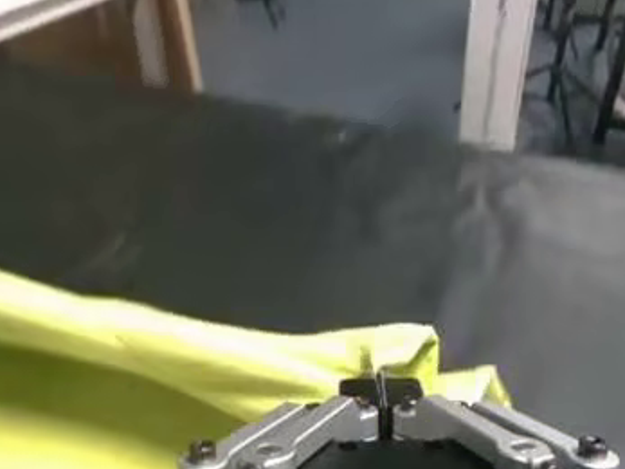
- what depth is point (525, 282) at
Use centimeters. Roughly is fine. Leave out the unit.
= 38
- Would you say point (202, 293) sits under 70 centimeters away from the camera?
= yes
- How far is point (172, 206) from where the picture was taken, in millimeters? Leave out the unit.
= 456
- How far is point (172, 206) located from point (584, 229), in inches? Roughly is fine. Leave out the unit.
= 12
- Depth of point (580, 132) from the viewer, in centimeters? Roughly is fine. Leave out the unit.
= 211
